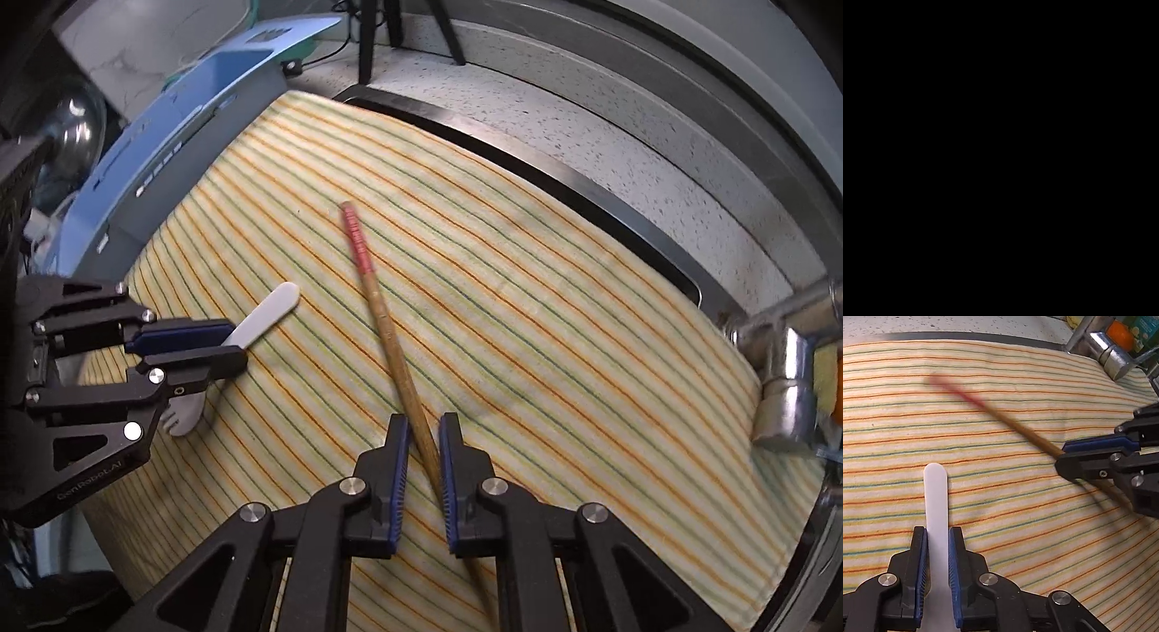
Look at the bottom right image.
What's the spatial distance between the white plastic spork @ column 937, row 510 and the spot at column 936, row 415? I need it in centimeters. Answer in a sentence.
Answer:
The actual distance between the white plastic spork @ column 937, row 510 and the spot at column 936, row 415 is close to 6.5 centimetres.
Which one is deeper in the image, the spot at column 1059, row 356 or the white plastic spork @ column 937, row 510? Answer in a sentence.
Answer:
Given the white plastic spork @ column 937, row 510 and the spot at column 1059, row 356, the farther one from the lens is the spot at column 1059, row 356.
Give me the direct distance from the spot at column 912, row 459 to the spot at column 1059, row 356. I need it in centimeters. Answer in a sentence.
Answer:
From the spot at column 912, row 459 to the spot at column 1059, row 356 it is 19.9 centimetres.
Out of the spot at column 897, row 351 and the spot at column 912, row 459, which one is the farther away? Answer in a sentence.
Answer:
Between the spot at column 897, row 351 and the spot at column 912, row 459, the one lying at greater depth is the spot at column 897, row 351.
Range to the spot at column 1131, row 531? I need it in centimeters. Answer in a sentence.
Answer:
The z-distance from the camera to the spot at column 1131, row 531 is 17.7 centimetres.
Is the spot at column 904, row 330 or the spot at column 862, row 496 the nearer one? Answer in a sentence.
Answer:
Between the spot at column 904, row 330 and the spot at column 862, row 496, the lens is nearest to the spot at column 862, row 496.
